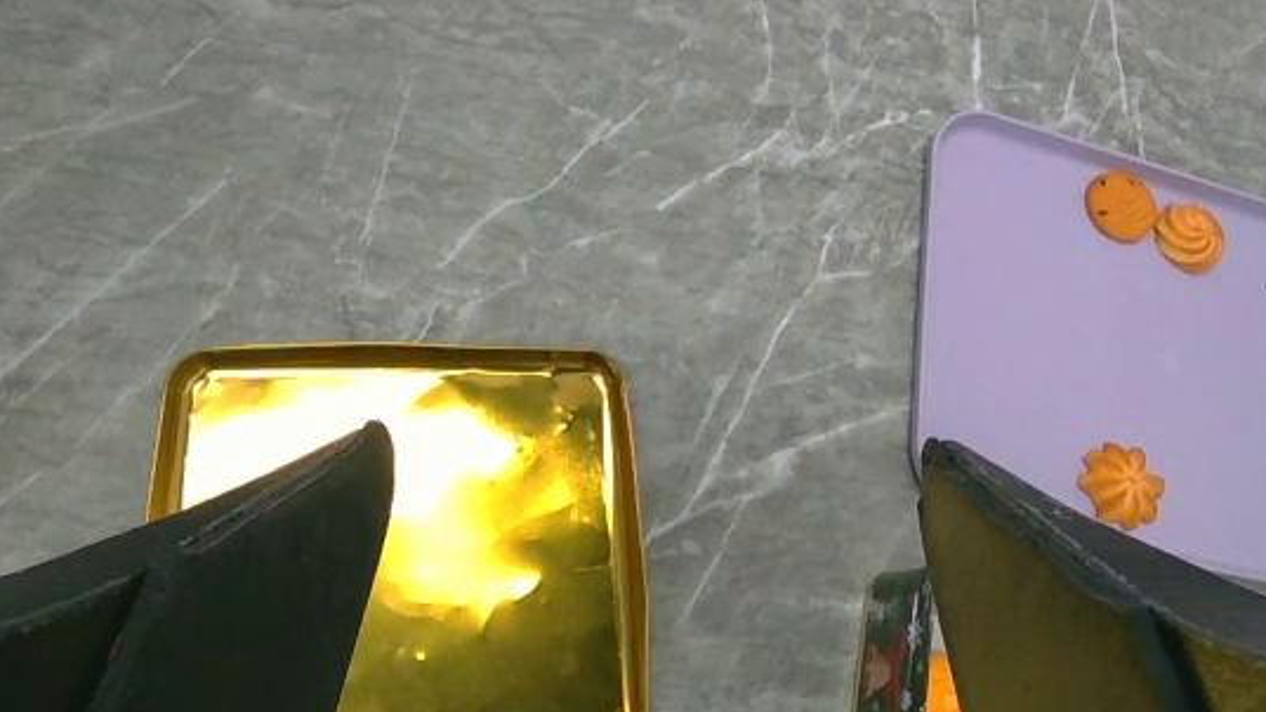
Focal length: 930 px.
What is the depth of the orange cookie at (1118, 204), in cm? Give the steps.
True size ~ 4.1 cm
Endpoints: (1093, 179), (1147, 232)
Apparent size = sqrt((1147 - 1093)**2 + (232 - 179)**2) = 76 px
Depth = focal length * true size / apparent size = 930 * 4.1 / 76 = 50.2 cm
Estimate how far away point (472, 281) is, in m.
0.396
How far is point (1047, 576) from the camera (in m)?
0.096
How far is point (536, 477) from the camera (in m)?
0.374
